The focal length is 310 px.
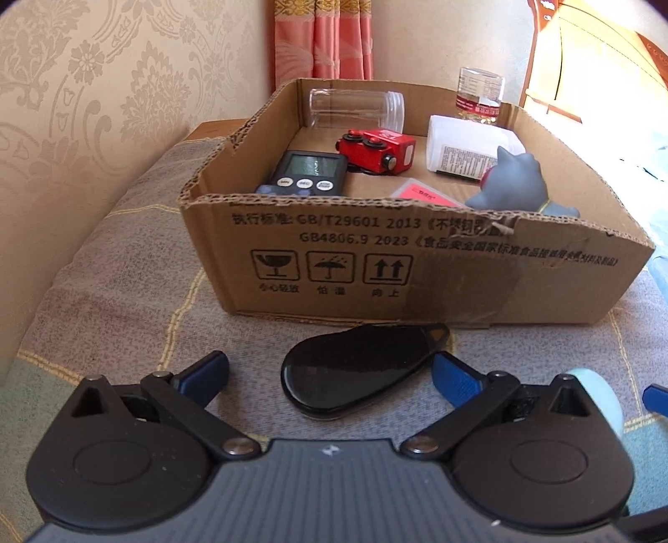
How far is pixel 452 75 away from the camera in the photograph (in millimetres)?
1037

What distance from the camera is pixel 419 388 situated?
14.0 cm

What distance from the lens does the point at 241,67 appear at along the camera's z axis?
505mm

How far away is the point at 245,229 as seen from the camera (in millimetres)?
119

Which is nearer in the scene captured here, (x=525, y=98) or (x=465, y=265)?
(x=465, y=265)

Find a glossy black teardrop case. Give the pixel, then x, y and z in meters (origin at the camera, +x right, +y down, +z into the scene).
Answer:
(359, 370), at (0.013, 0.040, 0.136)

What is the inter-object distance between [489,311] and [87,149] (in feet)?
1.133

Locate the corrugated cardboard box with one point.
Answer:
(418,267)

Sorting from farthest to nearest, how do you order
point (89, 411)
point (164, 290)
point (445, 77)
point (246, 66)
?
point (445, 77), point (246, 66), point (164, 290), point (89, 411)

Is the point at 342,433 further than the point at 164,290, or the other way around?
the point at 164,290

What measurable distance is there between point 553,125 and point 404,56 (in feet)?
2.139

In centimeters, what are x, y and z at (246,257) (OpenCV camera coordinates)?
(-3.6, -1.0, 13.1)

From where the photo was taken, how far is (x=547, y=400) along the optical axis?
2.65 inches

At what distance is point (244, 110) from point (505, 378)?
669mm

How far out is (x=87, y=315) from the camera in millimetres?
160

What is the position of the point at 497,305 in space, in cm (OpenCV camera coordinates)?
(8.7, 1.3, 14.4)

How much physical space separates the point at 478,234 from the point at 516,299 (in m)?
0.055

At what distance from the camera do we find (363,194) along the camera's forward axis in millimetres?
214

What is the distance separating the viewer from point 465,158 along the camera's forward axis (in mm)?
223
